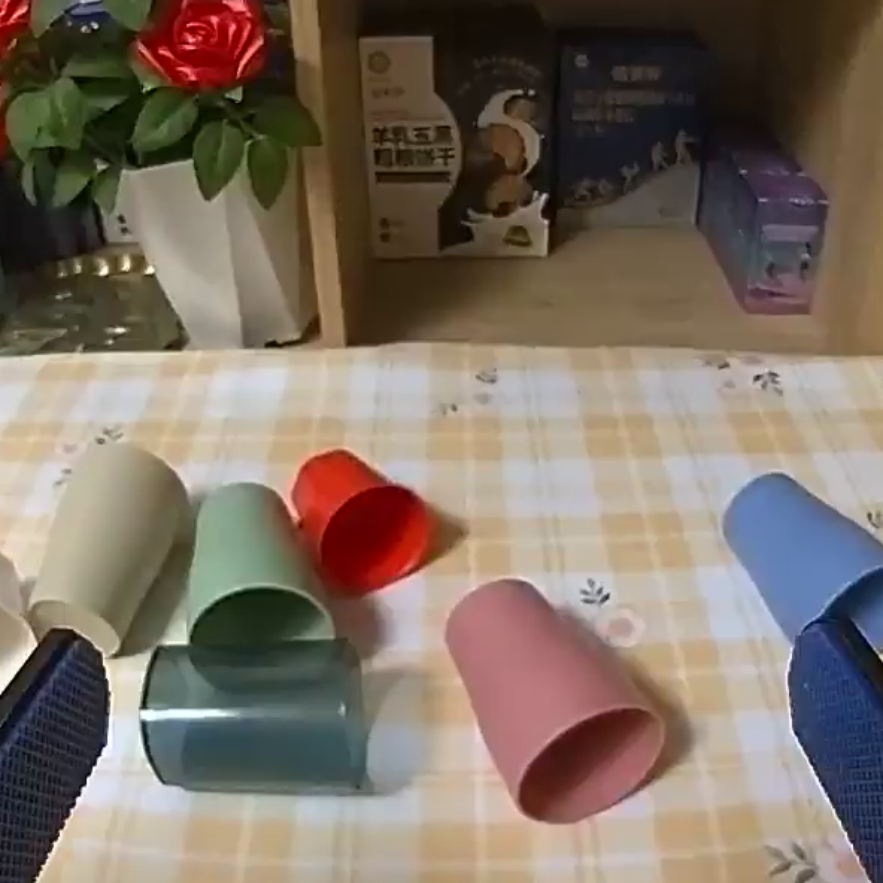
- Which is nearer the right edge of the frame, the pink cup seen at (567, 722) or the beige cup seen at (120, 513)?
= the pink cup
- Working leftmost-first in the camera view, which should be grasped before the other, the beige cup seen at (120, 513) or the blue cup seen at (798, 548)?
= the beige cup
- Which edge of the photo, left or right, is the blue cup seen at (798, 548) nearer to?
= right
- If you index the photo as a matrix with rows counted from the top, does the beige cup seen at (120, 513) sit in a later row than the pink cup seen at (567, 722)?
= no
